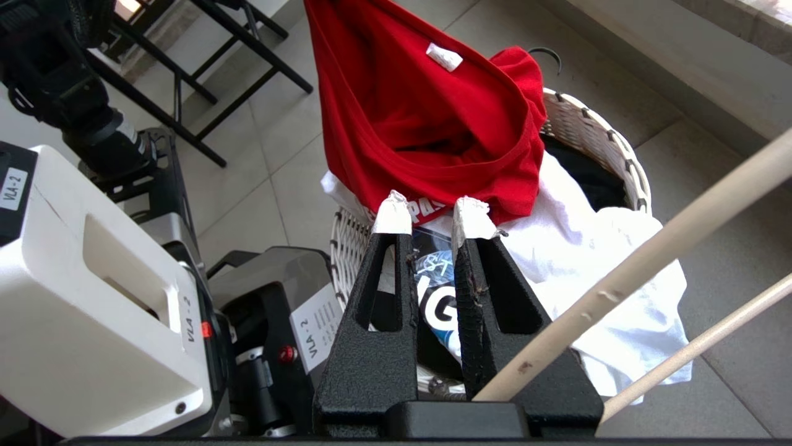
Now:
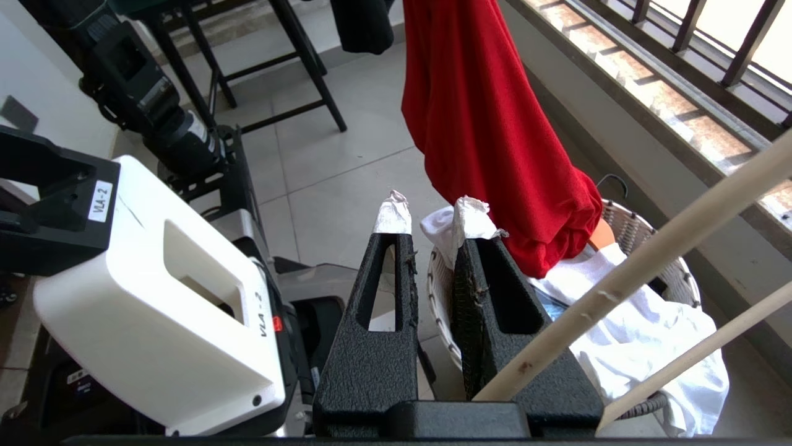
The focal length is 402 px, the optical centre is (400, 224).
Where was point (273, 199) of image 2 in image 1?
[259, 185]
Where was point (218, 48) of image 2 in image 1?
[172, 50]
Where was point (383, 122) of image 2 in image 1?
hidden
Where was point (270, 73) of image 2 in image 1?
[233, 56]
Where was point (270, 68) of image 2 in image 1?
[230, 51]
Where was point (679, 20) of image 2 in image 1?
out of view
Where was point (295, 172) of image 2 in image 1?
[273, 151]
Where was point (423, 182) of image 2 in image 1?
hidden
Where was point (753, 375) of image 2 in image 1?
out of view
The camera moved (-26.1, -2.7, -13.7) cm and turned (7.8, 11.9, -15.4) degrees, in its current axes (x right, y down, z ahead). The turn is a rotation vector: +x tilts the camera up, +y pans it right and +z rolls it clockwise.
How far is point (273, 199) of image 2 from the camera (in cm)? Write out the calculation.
In image 1: (259, 185)
Lens distortion: small
Without the rotation = (259, 185) rotated by (-7.8, -11.9, 15.4) degrees = (169, 187)
Parallax in x = 169 - 273 = -104 px
Pixels from centre = 169 - 400 = -231 px
Depth = (focal length · move right - pixels from centre · move ahead) / parallax = (402 · (-26.1) - (-231) · (-13.7)) / (-104) = (-10492.2 - 3164.7) / (-104) = -13656.9 / (-104) = 131.3 cm
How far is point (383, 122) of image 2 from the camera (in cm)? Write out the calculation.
In image 1: hidden, so can't triangulate
Depth by eye ≈ 140.6 cm
